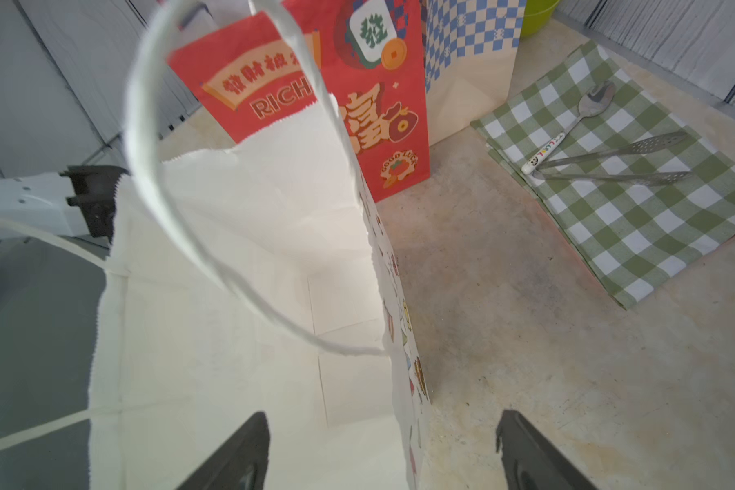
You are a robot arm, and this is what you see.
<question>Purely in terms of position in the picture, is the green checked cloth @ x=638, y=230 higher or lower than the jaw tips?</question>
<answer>higher</answer>
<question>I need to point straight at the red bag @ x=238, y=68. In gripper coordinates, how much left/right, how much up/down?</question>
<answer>13.0 centimetres to the left / 12.0 centimetres up</answer>
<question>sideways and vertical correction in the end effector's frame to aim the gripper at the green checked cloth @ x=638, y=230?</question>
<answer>32.0 centimetres to the right / 3.6 centimetres down</answer>
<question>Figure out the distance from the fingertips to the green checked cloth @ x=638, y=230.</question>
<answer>42.1 centimetres</answer>
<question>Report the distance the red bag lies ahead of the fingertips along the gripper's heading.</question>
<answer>21.3 centimetres</answer>
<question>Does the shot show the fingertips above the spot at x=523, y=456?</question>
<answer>yes</answer>
